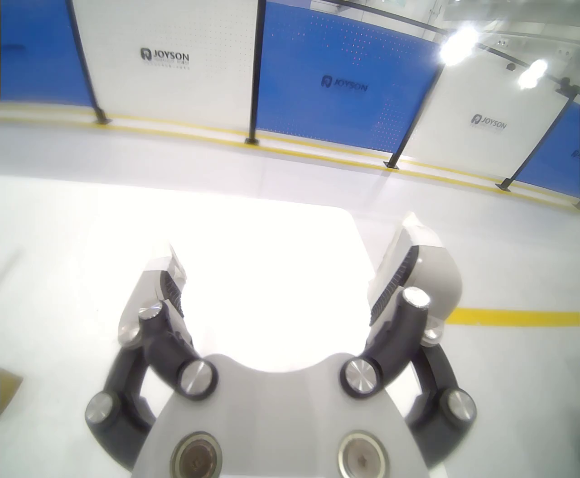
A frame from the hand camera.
Say the depth of the table at (x=271, y=254). Use cm. Round it. Write numbers in words.
Thirty-six centimetres.
For this image, determine the depth of pixel (x=288, y=160). Use cm. Round it. Write numbers in words.
One hundred ninety-four centimetres.
What's the distance to pixel (x=199, y=327) from the camera position, in cm? Round it. Write numbers in words.
Twenty-six centimetres.
Depth to pixel (x=490, y=284), please. Use cm. Round it. Write numbers in words.
One hundred thirty centimetres.
Depth to pixel (x=292, y=273), please. Use cm. Round it. Write numbers in words.
Thirty-four centimetres.
Depth to pixel (x=504, y=233), please. Use cm. Round it. Write numbers in words.
One hundred seventy centimetres.
